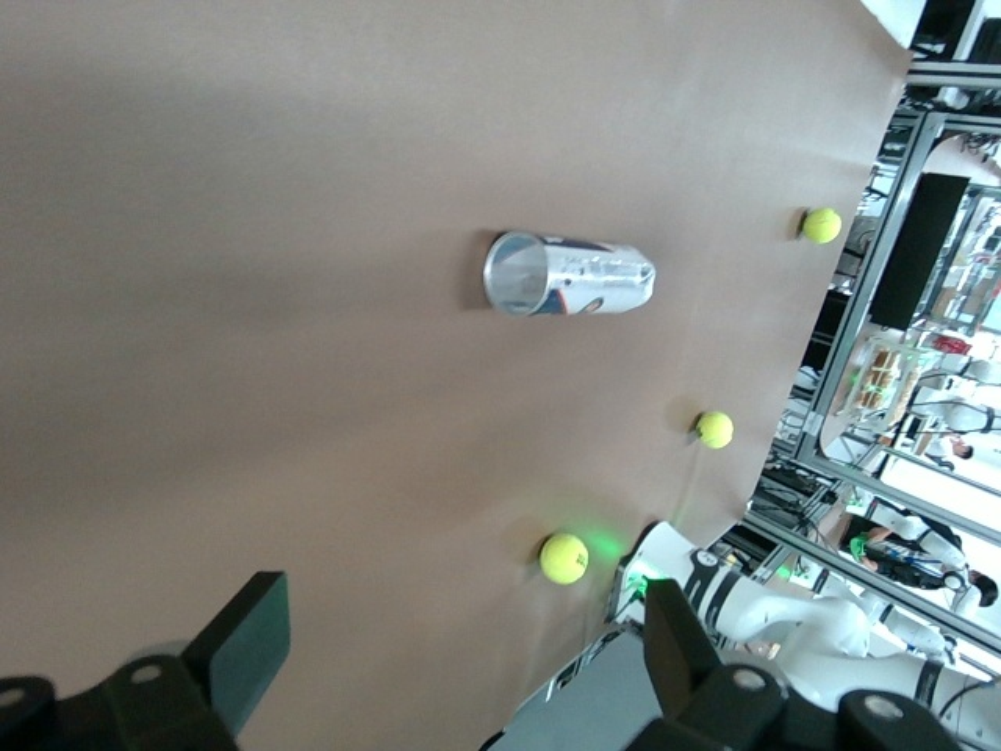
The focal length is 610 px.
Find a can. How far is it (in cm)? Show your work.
Position in the image: (537, 274)
Opposite edges: (569, 240), (569, 313)
Size in pixels = 313 - 240 = 73 px
True size ≈ 6.8 cm
Depth = focal length * true size / size in pixels = 610 * 6.8 / 73 = 56.8 cm
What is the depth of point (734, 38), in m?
0.750
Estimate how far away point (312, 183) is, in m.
0.408
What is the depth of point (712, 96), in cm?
75.8
